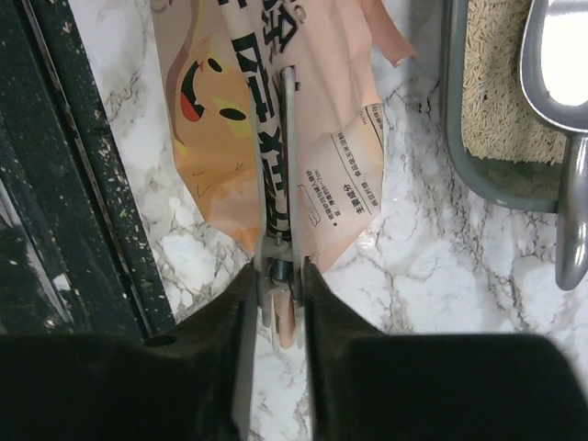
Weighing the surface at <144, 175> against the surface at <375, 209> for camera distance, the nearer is the surface at <375, 209>.
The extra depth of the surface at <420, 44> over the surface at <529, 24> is 4.1 cm.
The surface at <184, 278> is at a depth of 31.4 cm.
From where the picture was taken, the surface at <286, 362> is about 34.8 cm away.
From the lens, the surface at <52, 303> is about 32.2 cm away.
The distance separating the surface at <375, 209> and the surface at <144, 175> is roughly 18.3 cm.
